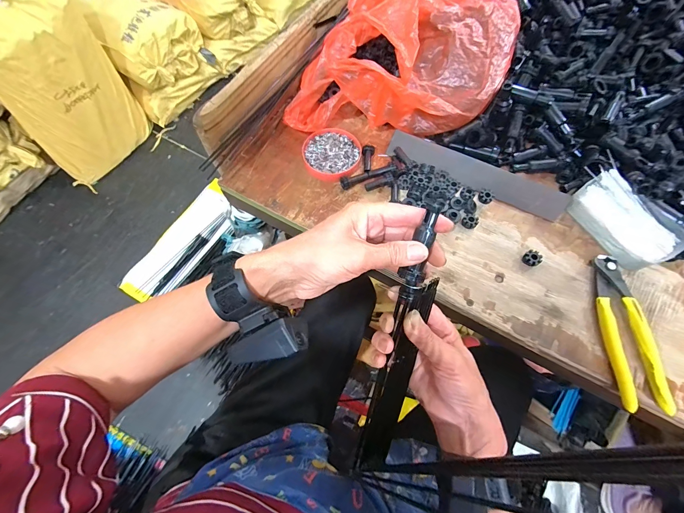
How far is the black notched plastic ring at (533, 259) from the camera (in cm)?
36.1
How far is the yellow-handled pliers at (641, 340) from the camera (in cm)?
32.9
